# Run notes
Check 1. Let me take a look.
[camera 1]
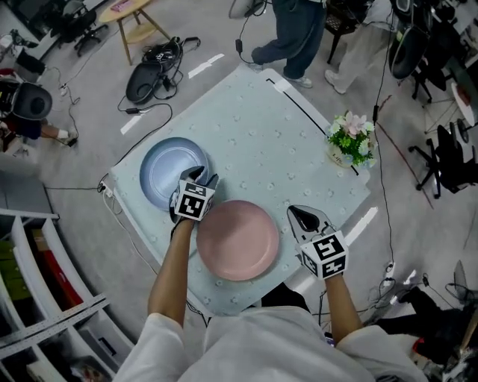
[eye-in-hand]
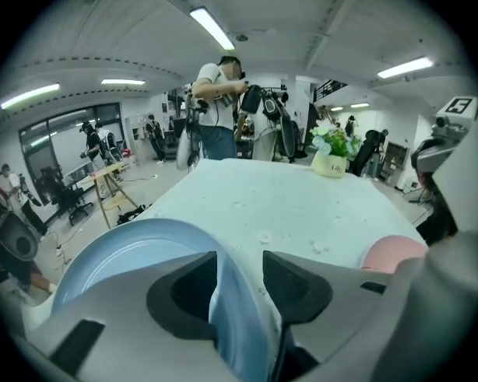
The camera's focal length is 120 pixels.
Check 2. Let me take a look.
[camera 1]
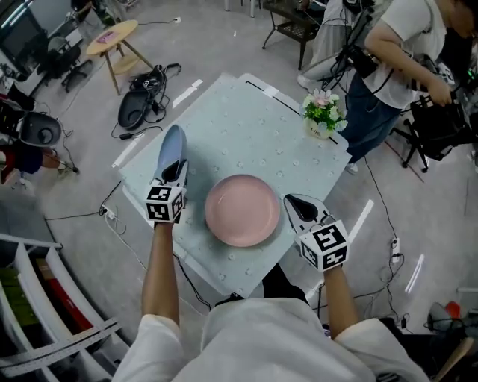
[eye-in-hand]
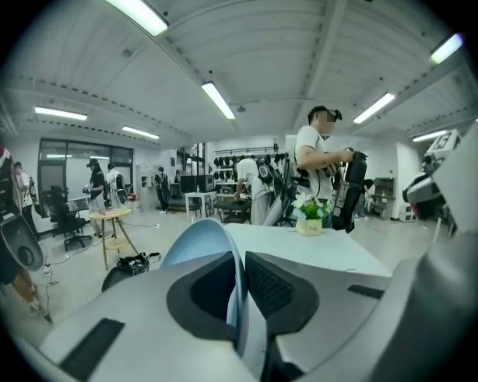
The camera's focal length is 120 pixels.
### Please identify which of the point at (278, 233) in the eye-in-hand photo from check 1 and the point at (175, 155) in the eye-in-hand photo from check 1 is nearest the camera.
point at (278, 233) in the eye-in-hand photo from check 1

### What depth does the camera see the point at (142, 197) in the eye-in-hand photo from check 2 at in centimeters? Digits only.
377.8

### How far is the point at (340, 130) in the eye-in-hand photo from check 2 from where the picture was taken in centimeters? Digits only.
307.8

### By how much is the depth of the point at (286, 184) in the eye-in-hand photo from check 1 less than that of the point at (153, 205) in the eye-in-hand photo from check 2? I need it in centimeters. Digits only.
386.0

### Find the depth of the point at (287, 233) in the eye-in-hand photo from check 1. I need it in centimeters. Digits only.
17.7

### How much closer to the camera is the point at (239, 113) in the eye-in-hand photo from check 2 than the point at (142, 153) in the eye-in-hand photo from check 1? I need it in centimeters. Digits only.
66.4

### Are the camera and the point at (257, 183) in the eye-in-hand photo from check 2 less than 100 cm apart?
No

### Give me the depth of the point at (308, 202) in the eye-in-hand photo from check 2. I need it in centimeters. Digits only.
49.3

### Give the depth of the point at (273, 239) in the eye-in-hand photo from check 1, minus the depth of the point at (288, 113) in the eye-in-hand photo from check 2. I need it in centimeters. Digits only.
-263.7

